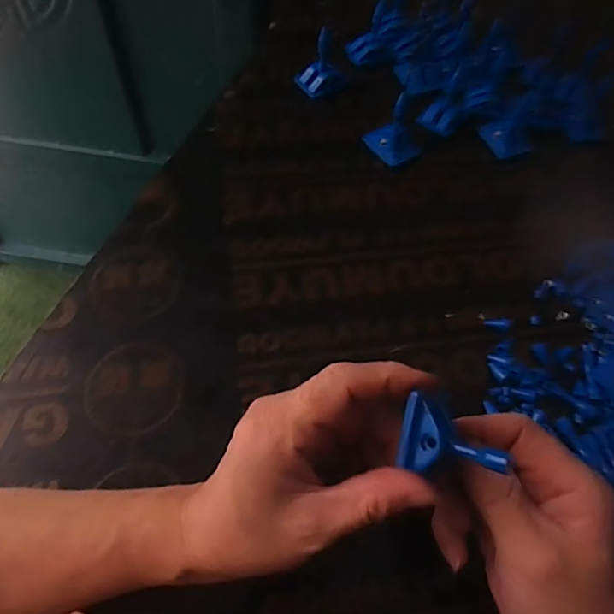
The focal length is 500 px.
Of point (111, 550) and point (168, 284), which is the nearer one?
point (111, 550)

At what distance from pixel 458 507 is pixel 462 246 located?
0.220m

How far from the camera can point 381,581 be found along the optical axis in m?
0.286

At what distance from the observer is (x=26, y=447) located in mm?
310

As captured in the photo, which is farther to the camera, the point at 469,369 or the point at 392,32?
the point at 392,32

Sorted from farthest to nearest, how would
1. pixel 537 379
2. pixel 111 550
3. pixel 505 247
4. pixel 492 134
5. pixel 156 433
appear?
pixel 492 134
pixel 505 247
pixel 537 379
pixel 156 433
pixel 111 550

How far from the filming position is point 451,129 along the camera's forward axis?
470 mm

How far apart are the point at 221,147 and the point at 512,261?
10.53 inches

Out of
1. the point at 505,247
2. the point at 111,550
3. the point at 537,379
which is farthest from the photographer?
the point at 505,247

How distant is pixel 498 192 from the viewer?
17.29 inches

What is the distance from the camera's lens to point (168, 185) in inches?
16.39

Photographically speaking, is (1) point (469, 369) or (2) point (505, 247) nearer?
(1) point (469, 369)

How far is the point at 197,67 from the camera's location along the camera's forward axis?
2.377 ft

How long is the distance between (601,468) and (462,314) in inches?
5.32

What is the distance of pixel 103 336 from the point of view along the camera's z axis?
34.9 centimetres

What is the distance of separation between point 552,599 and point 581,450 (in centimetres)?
14.2

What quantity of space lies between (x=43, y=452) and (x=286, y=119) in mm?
347

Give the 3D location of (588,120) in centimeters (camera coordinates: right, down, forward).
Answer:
(27.7, -18.3, 49.0)

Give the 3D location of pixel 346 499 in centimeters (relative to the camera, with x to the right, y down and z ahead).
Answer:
(1.7, 8.2, 21.1)

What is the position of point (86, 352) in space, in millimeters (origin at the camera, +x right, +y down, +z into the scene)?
(-151, 31, 343)

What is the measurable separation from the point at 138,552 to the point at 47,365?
159 millimetres

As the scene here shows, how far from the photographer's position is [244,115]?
1.540ft

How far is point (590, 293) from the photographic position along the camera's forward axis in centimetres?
38.9
